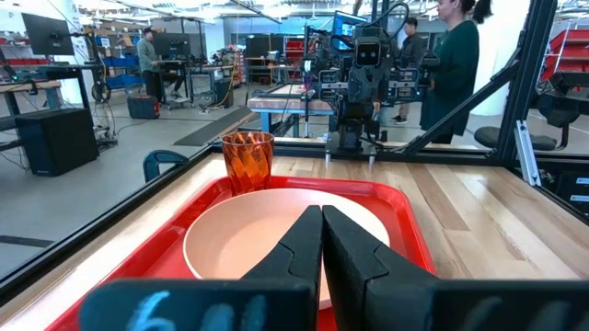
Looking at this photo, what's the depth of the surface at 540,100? I'd estimate 88.0cm.
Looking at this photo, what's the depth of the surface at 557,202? I'd estimate 53.7cm.
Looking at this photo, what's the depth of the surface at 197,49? I'd estimate 505.1cm.
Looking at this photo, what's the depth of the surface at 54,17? I'd estimate 353.6cm.
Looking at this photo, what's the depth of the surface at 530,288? I'd estimate 3.5cm.
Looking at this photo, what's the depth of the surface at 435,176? I'd estimate 64.8cm.
